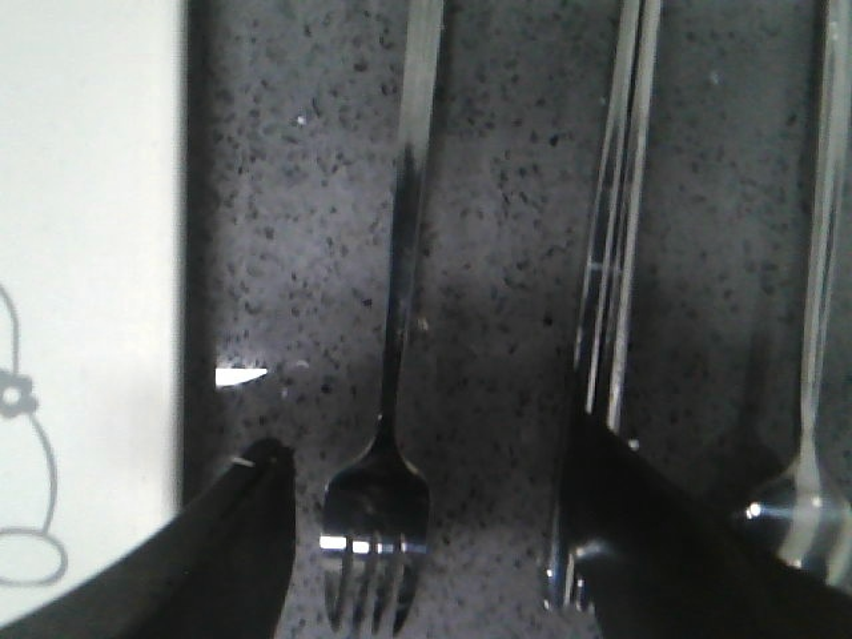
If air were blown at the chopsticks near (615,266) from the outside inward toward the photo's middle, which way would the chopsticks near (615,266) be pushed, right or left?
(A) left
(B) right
(A)
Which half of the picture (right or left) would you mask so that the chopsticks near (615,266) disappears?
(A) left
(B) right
(B)
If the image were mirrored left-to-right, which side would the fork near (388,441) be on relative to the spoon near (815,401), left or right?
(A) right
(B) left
(A)
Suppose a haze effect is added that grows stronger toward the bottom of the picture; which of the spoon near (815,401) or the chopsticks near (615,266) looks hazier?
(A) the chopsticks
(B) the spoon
(B)
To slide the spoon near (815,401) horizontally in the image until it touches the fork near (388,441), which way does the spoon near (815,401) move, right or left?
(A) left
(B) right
(A)
